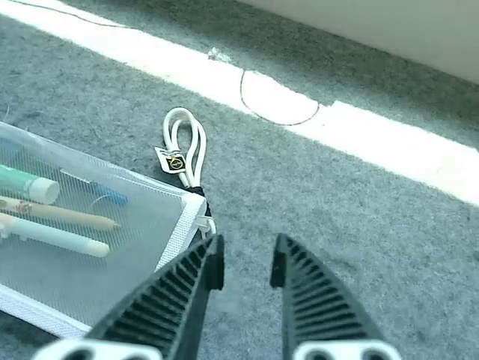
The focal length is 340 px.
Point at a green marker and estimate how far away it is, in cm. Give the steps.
Pixel: (22, 182)
Opposite edges: (23, 198), (31, 174)
Apparent size = sqrt((31 - 23)^2 + (198 - 174)^2) = 25 px
Actual size ≈ 2.0 cm
Depth = focal length * actual size / apparent size = 340 * 2.0 / 25 = 27.2 cm
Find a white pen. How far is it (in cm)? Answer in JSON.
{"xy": [52, 233], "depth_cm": 25.7}
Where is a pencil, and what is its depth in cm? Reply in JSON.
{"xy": [63, 214], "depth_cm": 26.7}
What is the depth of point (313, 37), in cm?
46.1
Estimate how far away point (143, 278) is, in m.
0.258
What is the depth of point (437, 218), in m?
0.333
